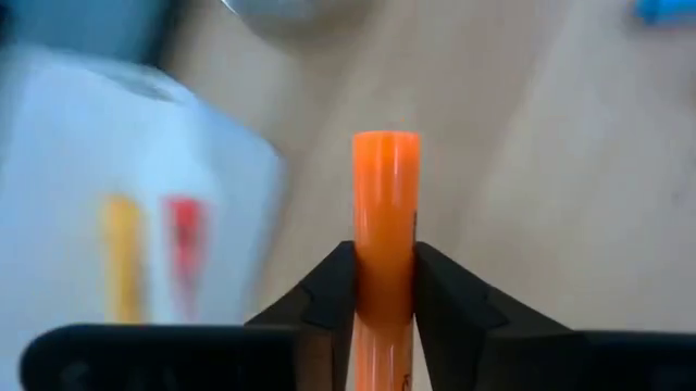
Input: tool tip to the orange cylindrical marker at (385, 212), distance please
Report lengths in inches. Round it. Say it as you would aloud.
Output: One inch.
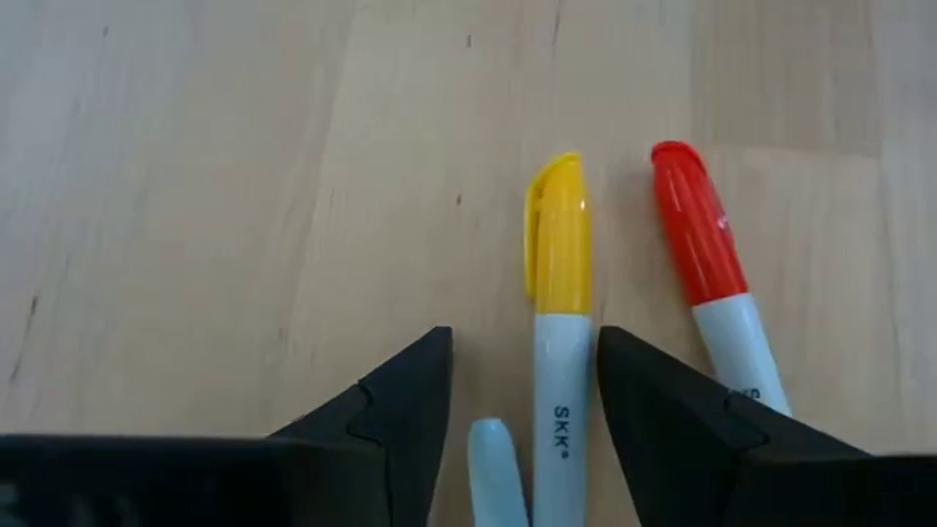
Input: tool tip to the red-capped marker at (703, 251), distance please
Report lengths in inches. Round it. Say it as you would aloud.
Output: Two inches.
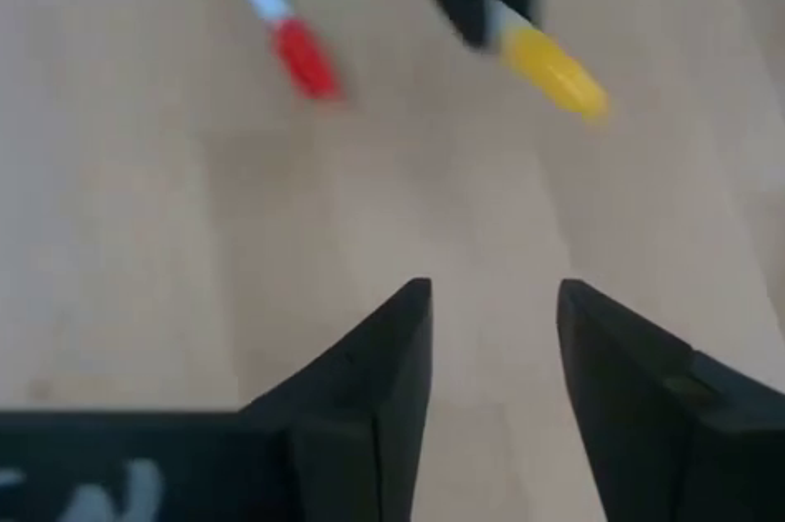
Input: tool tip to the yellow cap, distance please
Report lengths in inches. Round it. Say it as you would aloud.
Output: Three inches.
